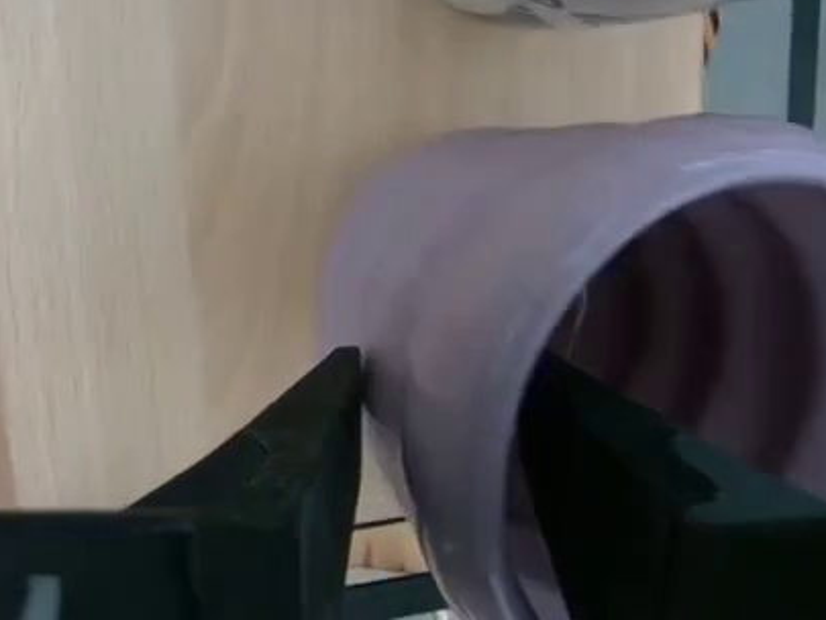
So if I just push forward from here, do I pass within 3 cm of the mug @ (792,302)?
A) Yes
B) No
B
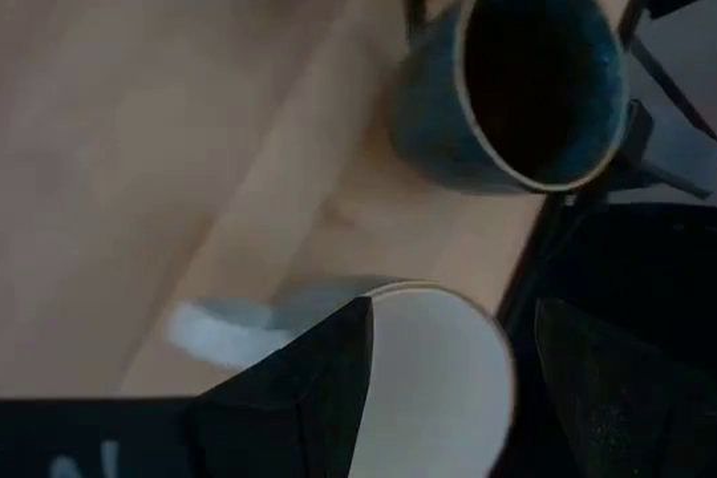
So if I just push forward from here, do I pass within 2.2 cm of the blue mug?
A) No
B) Yes
A
